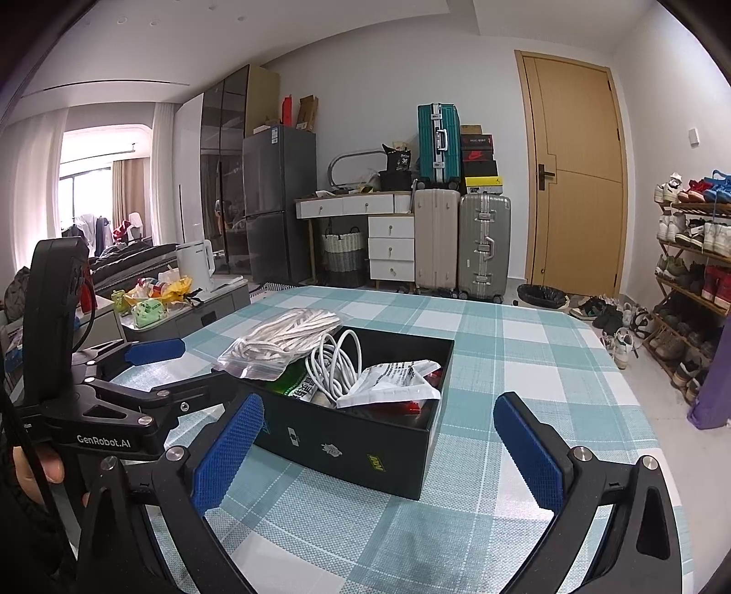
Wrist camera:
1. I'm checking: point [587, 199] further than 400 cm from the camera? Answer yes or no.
no
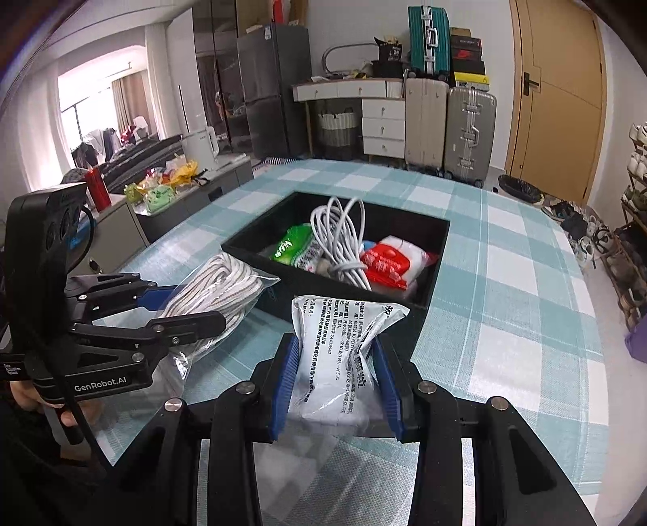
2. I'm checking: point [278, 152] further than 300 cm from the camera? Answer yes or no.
no
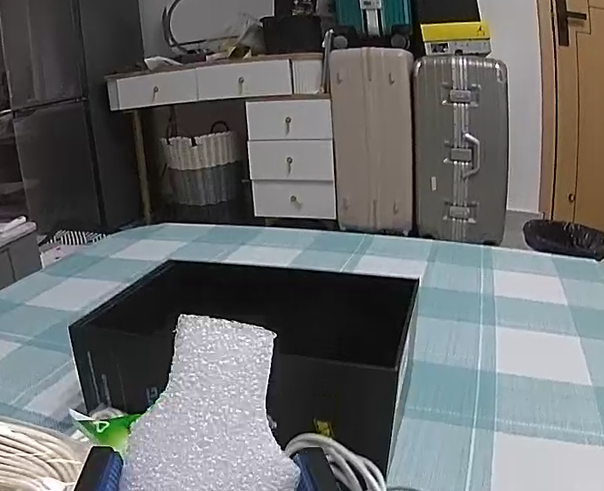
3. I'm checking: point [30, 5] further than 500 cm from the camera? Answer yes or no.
no
